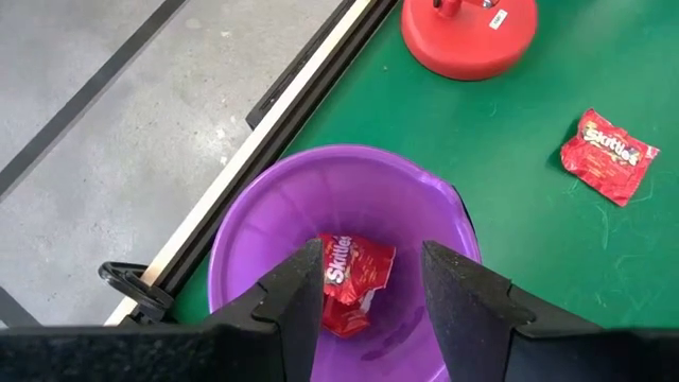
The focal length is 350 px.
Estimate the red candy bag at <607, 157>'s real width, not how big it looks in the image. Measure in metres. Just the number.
0.08
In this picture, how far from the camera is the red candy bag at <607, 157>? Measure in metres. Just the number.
0.35
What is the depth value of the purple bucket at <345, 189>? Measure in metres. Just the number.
0.27
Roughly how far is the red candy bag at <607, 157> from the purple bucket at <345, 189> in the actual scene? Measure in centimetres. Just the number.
28
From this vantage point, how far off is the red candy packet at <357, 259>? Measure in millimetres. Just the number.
299
